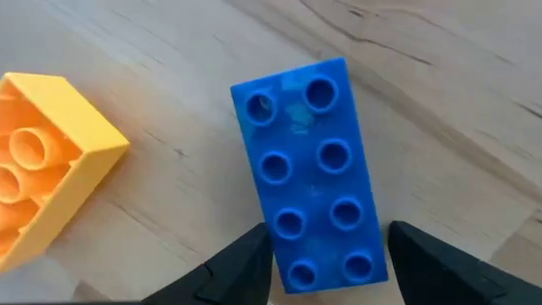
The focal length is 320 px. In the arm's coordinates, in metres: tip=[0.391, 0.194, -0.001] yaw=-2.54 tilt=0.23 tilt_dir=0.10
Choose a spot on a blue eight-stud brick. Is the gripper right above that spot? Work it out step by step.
Blue eight-stud brick: pixel (310, 173)
Where the gripper would land: (337, 234)
Gap right in the picture: about -0.005 m
Gap up in the picture: about 0.026 m
Picture right, in the arm's axes = (cos(yaw), sin(yaw)) = (cos(-2.54), sin(-2.54)) = (-0.824, -0.566)
Picture up, in the arm's axes = (-sin(yaw), cos(yaw)) = (0.566, -0.824)
Move = gap right * picture right + gap up * picture up = -0.005 * (-0.824, -0.566) + 0.026 * (0.566, -0.824) = (0.019, -0.019) m
Goal = tip + move = (0.391, 0.194) + (0.019, -0.019) = (0.410, 0.175) m
Distance to move = sqrt(0.019^2 + (-0.019)^2) = 0.027 m
Lined up (within 0.02 m)? 0.027 >= 0.02, so no
